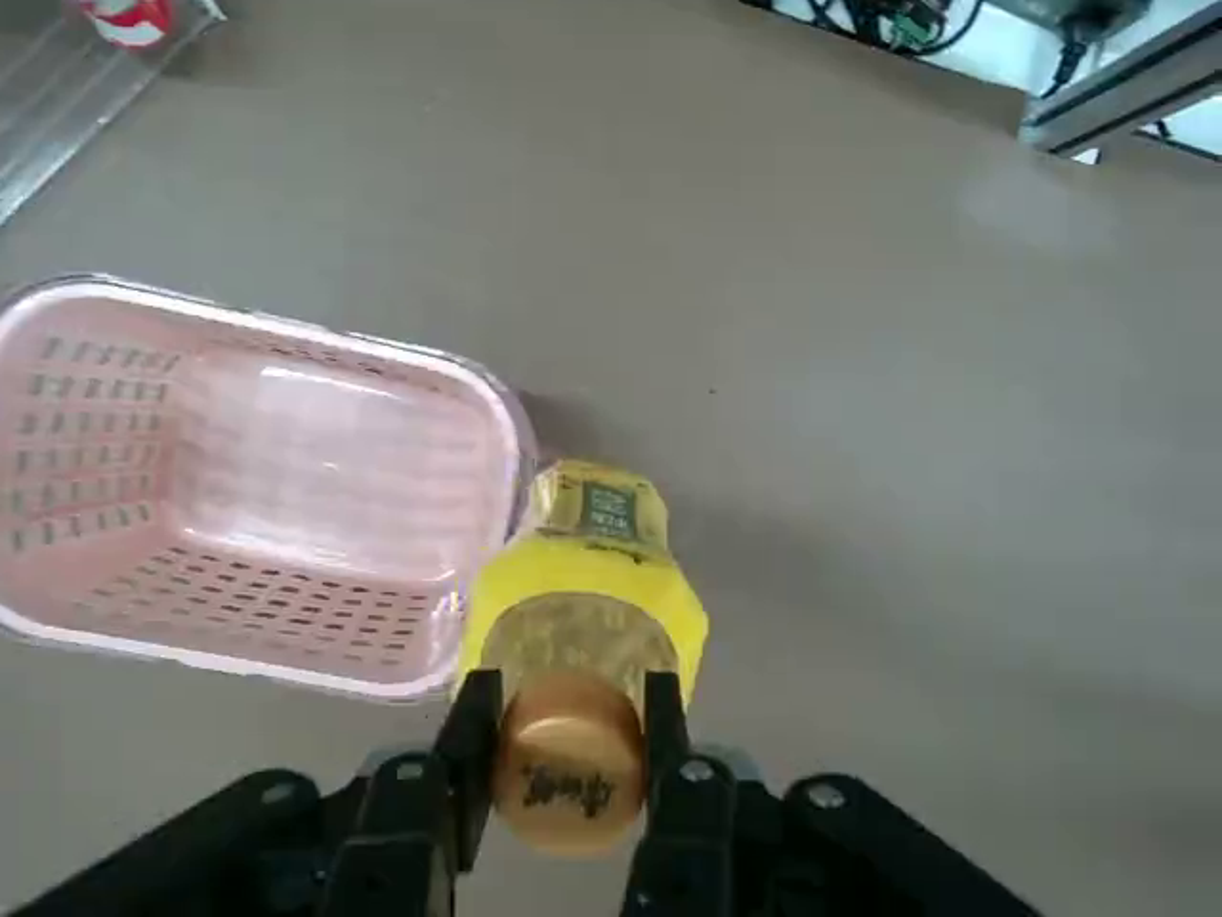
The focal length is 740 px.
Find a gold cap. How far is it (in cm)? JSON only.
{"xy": [569, 765], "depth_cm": 13.4}
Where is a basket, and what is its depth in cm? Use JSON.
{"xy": [243, 491], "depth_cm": 56.0}
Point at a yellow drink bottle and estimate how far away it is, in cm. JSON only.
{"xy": [583, 606], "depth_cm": 17.2}
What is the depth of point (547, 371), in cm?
58.0
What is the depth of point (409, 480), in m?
0.570
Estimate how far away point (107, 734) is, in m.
0.568
